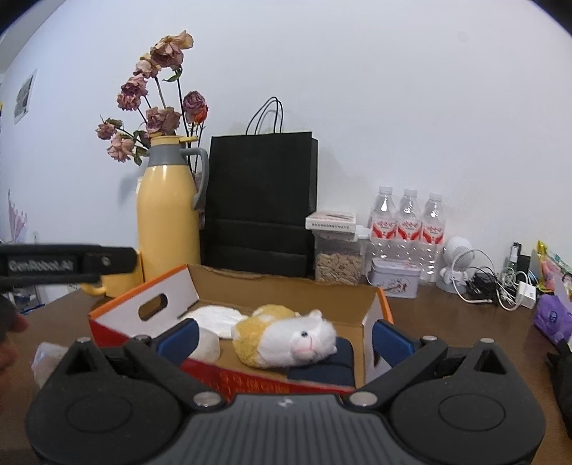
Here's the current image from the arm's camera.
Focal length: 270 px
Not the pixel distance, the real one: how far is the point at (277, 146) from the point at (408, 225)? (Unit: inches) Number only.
13.5
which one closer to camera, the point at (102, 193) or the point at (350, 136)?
point at (350, 136)
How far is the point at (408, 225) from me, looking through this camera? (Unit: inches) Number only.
22.3
